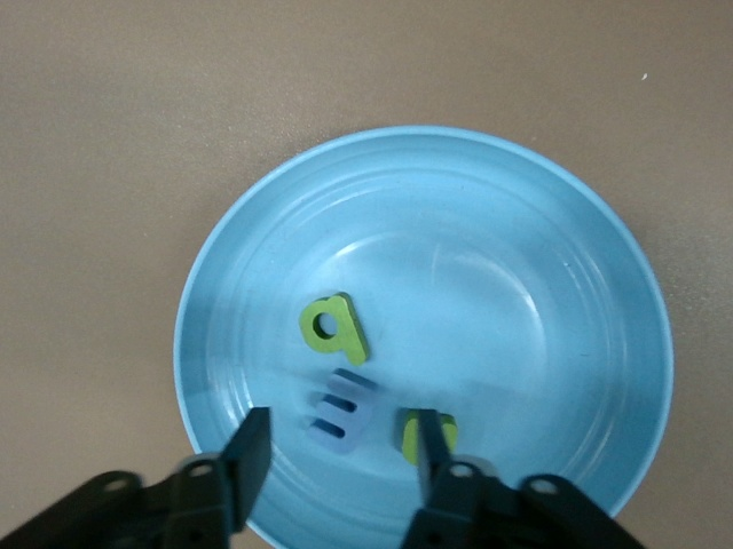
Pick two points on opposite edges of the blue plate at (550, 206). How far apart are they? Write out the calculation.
Actual size: about 19.1 cm
Edge pixels: (174, 370), (662, 297)
Size in pixels = sqrt((662 - 174)^2 + (370 - 297)^2) = 493 px
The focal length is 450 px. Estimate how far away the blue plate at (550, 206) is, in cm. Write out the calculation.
Depth = focal length * actual size / size in pixels = 450 * 19.1 / 493 = 17.4 cm
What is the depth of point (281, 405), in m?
0.205
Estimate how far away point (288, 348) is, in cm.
20.0
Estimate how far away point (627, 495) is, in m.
0.176
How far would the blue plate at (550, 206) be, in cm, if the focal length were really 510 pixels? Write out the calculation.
Depth = focal length * actual size / size in pixels = 510 * 19.1 / 493 = 19.8 cm
